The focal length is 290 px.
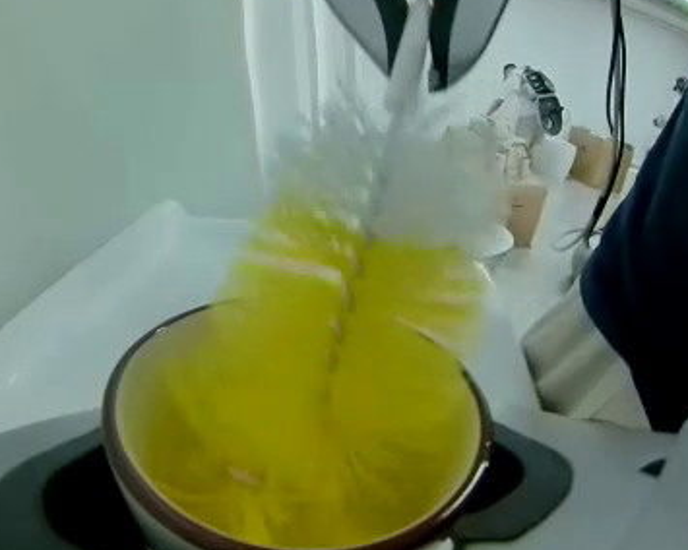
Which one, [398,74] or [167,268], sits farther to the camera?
[167,268]

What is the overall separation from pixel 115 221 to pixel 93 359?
342 millimetres

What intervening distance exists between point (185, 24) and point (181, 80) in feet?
0.552

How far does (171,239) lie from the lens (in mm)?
422

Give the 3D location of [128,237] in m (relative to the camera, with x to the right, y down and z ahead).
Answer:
(-0.313, -0.054, 0.354)

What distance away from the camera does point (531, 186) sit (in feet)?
5.830

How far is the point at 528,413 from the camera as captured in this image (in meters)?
0.222

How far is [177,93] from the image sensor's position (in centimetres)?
56.8

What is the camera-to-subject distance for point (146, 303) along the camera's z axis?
307mm

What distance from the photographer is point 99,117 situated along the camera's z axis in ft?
1.209

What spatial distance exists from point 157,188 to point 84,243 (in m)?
0.232

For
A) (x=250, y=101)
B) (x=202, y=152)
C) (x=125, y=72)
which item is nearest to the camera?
(x=125, y=72)

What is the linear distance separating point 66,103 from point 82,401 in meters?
0.463

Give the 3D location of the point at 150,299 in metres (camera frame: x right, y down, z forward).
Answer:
(-0.240, 0.033, 0.314)

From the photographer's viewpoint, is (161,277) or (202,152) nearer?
(161,277)

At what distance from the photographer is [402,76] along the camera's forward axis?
8.2cm

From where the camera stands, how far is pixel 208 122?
72.2 cm
